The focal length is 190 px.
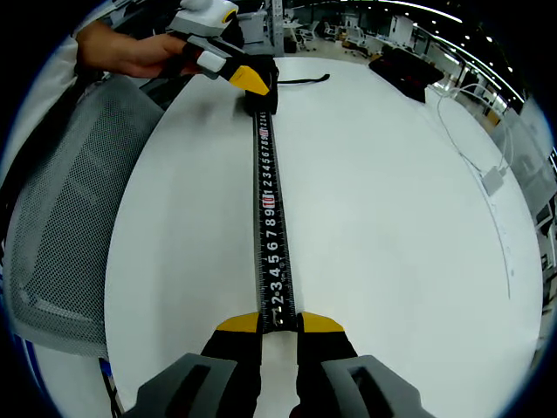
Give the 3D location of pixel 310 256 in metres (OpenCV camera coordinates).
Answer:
(0.026, 0.039, 0.146)

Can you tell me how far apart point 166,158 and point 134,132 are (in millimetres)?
118

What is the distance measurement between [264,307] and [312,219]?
8.7 cm

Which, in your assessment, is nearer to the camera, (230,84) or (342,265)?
(342,265)

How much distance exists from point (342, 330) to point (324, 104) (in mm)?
299

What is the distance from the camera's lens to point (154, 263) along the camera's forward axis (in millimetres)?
145

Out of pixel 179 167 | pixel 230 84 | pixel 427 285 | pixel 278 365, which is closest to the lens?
pixel 278 365

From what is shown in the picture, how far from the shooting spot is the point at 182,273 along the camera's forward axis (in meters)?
0.141

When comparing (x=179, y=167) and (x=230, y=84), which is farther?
(x=230, y=84)

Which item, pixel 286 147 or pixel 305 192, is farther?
pixel 286 147

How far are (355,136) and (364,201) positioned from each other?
0.102m

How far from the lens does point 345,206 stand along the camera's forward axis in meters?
0.168

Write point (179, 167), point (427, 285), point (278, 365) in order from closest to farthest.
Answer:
point (278, 365)
point (427, 285)
point (179, 167)

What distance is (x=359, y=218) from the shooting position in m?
0.161

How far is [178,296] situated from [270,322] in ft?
0.289

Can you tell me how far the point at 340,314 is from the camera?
0.401 feet

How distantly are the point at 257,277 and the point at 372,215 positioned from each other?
0.120 metres

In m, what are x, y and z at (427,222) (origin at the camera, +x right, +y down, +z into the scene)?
(0.165, 0.012, 0.156)

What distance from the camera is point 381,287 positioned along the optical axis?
13.0cm

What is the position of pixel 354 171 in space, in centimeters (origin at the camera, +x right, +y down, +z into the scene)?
(8.3, -4.2, 18.8)

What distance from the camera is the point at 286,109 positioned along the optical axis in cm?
25.0

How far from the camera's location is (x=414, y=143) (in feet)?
0.714

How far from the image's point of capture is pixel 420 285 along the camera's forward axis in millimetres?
126
